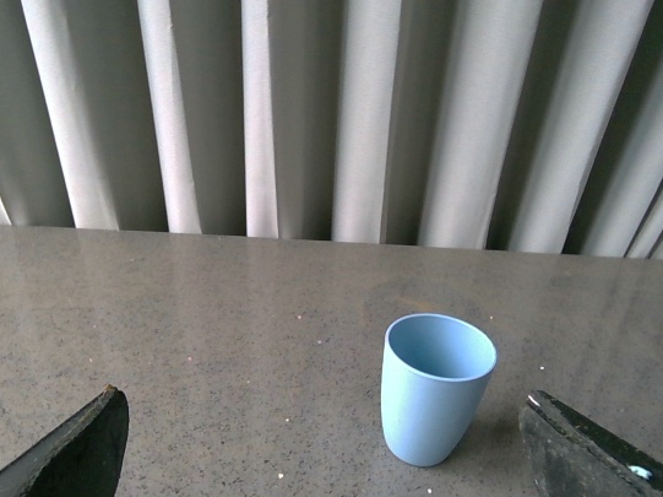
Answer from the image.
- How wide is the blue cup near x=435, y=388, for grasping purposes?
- 7.0 cm
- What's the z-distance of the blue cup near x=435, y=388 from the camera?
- 32.4 cm
